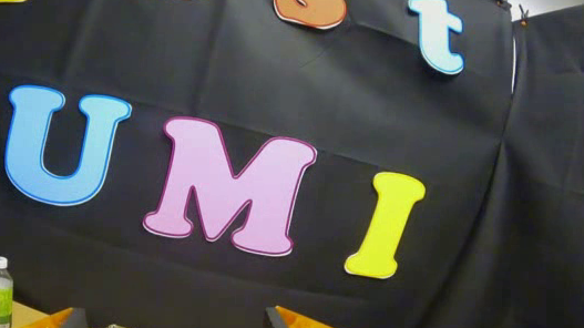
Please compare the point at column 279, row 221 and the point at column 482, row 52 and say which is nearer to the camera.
That's the point at column 279, row 221.
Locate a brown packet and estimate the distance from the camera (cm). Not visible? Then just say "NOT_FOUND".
NOT_FOUND
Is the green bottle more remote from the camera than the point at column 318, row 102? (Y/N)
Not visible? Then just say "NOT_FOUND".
N
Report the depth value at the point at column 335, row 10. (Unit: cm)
Approximately 86.4 centimeters.
